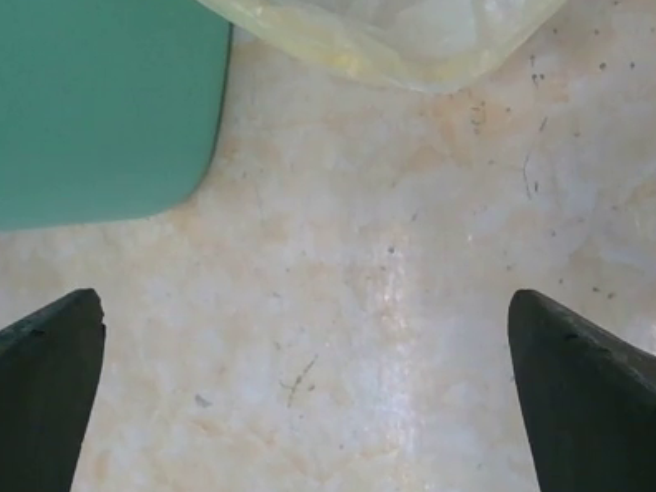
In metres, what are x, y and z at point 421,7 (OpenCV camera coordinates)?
(0.033, -0.085, 0.250)

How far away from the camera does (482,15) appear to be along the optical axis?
0.762 ft

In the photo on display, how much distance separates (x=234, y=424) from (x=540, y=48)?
233 mm

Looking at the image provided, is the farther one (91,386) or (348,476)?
(348,476)

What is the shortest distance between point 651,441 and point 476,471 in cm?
21.7

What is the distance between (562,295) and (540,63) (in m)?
0.09

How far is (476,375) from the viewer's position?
11.38 inches

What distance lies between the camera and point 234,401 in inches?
14.50

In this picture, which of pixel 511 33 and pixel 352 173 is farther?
pixel 352 173

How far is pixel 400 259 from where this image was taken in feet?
1.00

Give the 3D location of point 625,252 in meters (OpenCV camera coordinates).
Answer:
(0.105, 0.002, 0.252)

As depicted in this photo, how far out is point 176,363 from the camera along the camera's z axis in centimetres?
39.2

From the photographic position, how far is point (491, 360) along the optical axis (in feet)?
0.94

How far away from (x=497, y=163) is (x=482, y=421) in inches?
4.04

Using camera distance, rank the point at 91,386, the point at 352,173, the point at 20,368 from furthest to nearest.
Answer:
the point at 352,173 → the point at 91,386 → the point at 20,368

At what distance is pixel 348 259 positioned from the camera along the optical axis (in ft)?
1.06

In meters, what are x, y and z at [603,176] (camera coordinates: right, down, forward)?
(0.099, -0.025, 0.255)

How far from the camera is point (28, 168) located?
0.27m

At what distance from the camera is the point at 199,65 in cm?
33.3

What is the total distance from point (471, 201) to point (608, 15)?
0.09m

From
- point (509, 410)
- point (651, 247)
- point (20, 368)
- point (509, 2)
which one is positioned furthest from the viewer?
point (509, 410)

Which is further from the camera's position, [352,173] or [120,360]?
[120,360]

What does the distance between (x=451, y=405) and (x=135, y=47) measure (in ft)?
0.65
